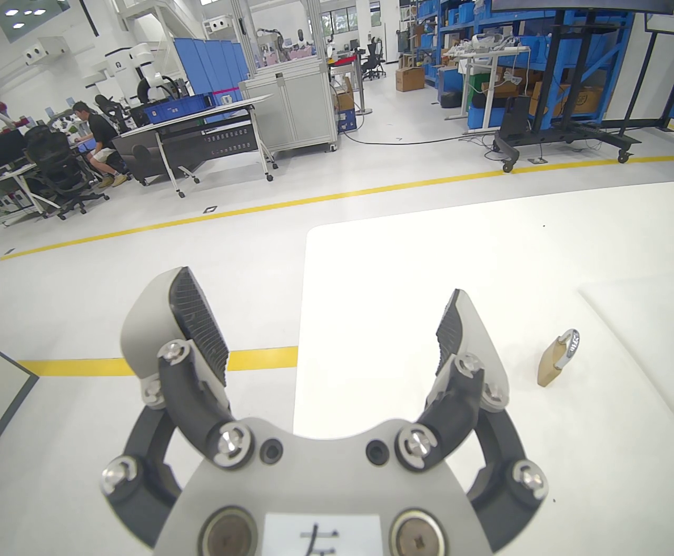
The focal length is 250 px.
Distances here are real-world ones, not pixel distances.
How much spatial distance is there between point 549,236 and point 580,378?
9.80 inches

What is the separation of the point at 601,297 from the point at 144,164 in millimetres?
4241

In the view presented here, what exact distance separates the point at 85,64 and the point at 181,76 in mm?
1869

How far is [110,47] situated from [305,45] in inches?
195.96

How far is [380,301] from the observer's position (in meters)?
0.36

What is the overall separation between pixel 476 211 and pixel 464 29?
5.86 meters

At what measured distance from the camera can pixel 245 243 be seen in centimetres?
190.5

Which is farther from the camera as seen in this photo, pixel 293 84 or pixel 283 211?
pixel 293 84

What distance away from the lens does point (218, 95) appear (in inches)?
101.53

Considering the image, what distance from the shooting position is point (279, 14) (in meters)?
2.63

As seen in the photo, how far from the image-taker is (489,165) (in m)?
2.21

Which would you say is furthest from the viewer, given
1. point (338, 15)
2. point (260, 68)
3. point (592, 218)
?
point (338, 15)

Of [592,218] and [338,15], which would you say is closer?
[592,218]

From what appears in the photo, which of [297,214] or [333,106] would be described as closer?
[297,214]

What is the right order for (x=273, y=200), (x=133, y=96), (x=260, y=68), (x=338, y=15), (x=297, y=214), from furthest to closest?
(x=338, y=15) > (x=133, y=96) > (x=260, y=68) > (x=273, y=200) > (x=297, y=214)

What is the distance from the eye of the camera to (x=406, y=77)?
5496 millimetres

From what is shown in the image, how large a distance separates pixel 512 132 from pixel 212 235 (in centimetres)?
274.4

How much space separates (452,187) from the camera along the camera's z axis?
2.02 metres

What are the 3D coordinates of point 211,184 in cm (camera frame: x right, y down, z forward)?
(-137.3, -111.0, 294.6)

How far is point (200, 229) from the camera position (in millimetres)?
2179

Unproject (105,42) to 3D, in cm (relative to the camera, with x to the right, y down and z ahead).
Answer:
(-446.3, -472.1, 443.7)

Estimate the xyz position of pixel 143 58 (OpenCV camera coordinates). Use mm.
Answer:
(-2193, -2609, 2743)

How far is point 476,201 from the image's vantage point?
1.82 metres
